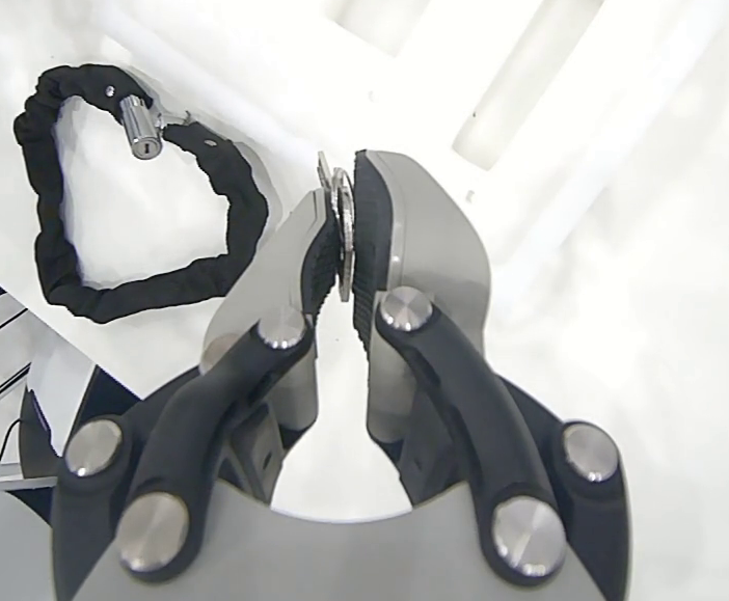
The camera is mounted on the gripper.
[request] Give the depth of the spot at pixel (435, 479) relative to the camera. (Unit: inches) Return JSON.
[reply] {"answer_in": 3.3}
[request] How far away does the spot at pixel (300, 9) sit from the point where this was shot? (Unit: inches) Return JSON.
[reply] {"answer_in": 9.6}
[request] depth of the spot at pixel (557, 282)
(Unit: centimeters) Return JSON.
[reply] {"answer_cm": 27.9}
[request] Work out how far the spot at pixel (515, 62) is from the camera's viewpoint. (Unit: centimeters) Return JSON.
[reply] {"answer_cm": 22.1}
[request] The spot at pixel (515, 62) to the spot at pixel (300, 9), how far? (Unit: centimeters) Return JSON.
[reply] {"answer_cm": 11.9}
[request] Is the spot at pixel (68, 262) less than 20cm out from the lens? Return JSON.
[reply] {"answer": false}
